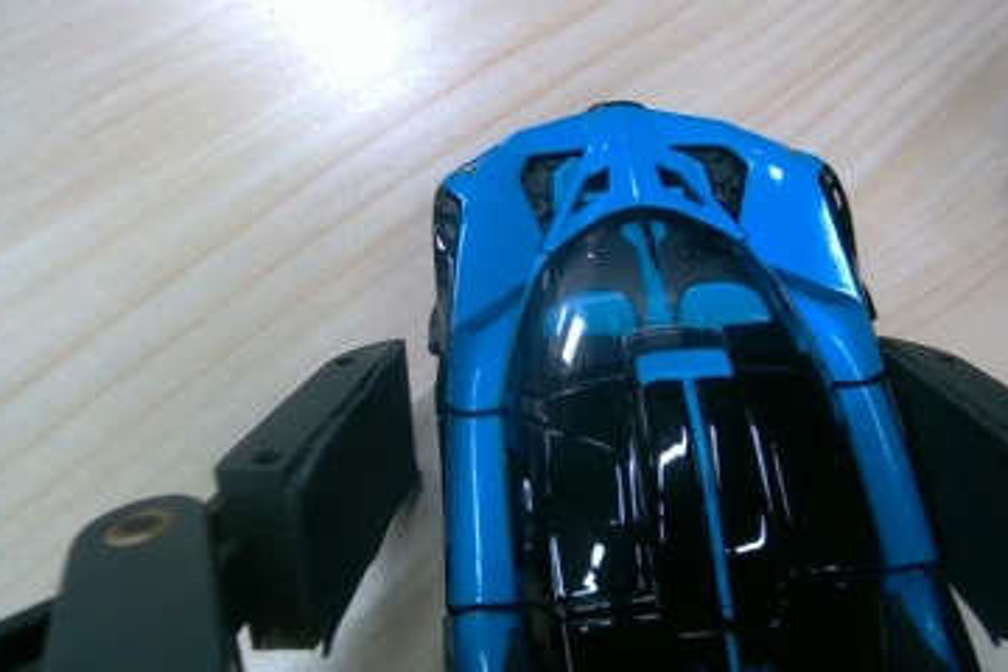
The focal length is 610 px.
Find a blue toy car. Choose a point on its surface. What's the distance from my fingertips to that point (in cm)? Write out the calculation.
Where the fingertips would meet: pixel (629, 376), depth ≈ 11.4 cm
Blue toy car: pixel (687, 522), depth ≈ 6.0 cm
Ahead = object depth − fingertip depth = 6.0 − 11.4 = -5.4 cm
Right of the fingertips ≈ 0.1 cm
Down from the fingertips ≈ 1.1 cm
Distance = √(ahead² + right² + down²) = √((-5.4)² + 0.1² + 1.1²) = 5.5 cm
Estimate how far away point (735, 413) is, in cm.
7.2
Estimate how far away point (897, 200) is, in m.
0.13
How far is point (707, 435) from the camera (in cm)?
6.3
